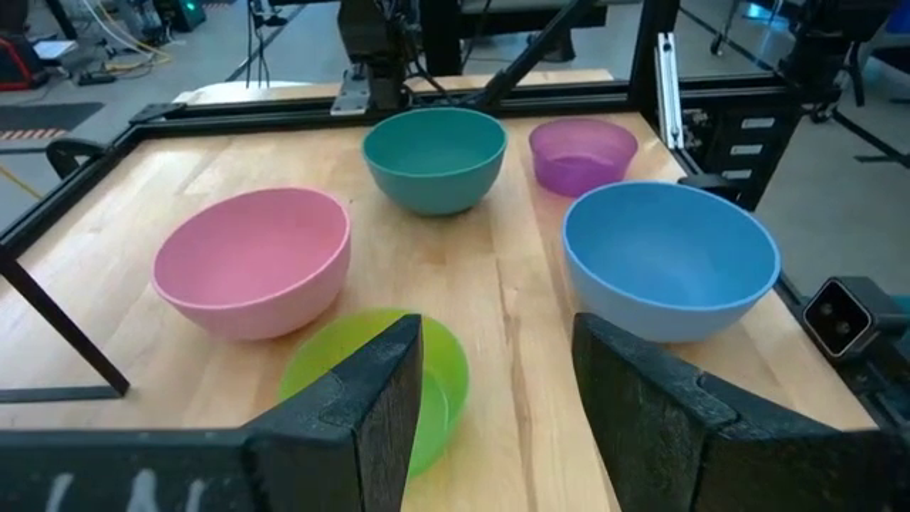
Where is the green bowl at pixel (343,336) left-right relative to the gripper fingers, and how far?
1. right 9.3 centimeters
2. left 9.3 centimeters

2

Measured only along the gripper's pointing direction, how far away from the fingertips is the green bowl at pixel (343,336)?
1. 4.3 centimeters
2. 19.3 centimeters
3. 9.1 centimeters
4. 41.1 centimeters

2

which one closer to gripper, the teal bowl at pixel (434,150) or the pink bowl at pixel (253,258)?
1. the pink bowl
2. the teal bowl

1

How far away is the blue bowl at pixel (671,255) from the hand's fingertips?
1. 32.9 centimeters
2. 60.7 centimeters

1

